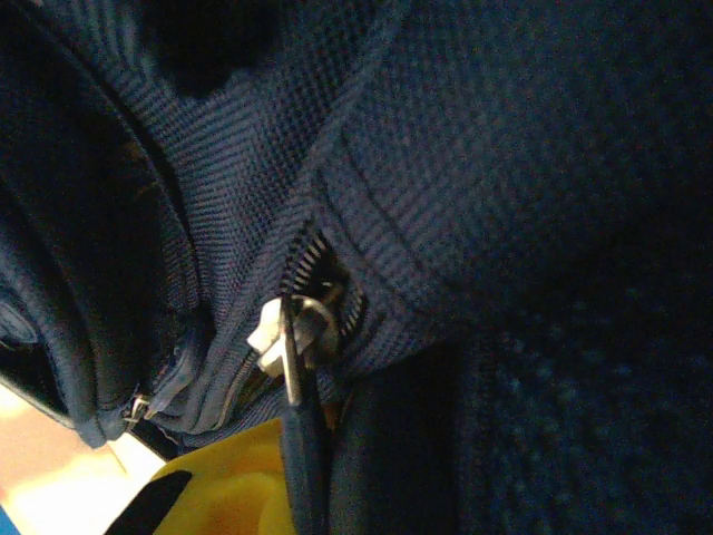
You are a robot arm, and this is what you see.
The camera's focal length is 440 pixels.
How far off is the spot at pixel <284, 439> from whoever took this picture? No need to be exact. It's about 7 centimetres away.
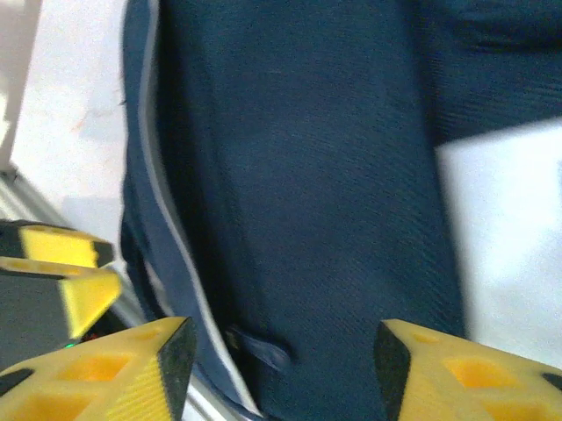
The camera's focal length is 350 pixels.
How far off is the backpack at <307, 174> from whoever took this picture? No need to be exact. It's about 14 centimetres away.
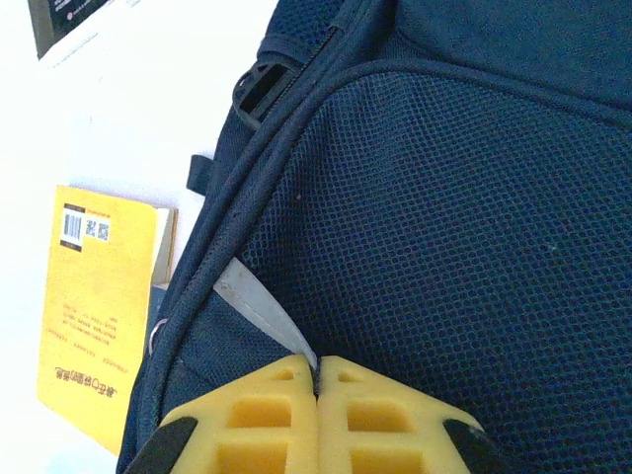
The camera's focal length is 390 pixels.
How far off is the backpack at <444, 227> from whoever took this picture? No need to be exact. It's about 11 centimetres away.
